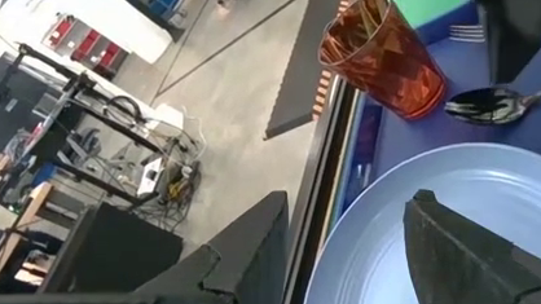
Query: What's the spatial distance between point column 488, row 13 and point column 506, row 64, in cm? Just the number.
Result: 4.4
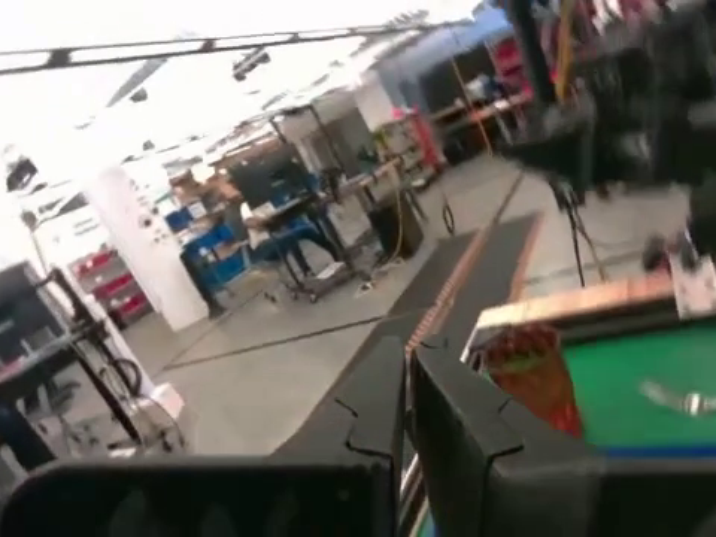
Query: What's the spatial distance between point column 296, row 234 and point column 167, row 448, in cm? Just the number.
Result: 249.6
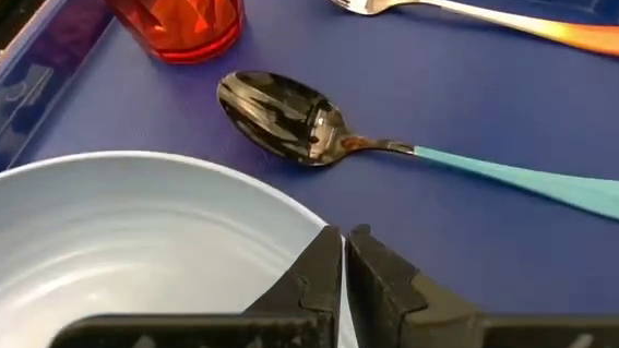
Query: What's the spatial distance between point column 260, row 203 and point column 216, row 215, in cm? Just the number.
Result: 2.3
